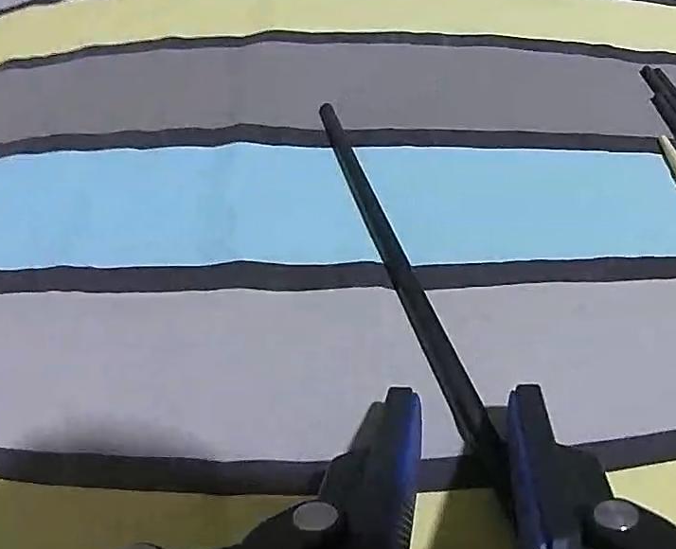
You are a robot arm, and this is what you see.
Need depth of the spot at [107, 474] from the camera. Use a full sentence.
Seen from the camera, the spot at [107, 474] lies at a depth of 12.3 centimeters.
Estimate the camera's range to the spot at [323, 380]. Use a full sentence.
The camera's distance to the spot at [323, 380] comes out to 13.5 centimeters.
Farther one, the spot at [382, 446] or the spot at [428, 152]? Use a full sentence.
Between the spot at [382, 446] and the spot at [428, 152], the more distant from the lens is the spot at [428, 152].
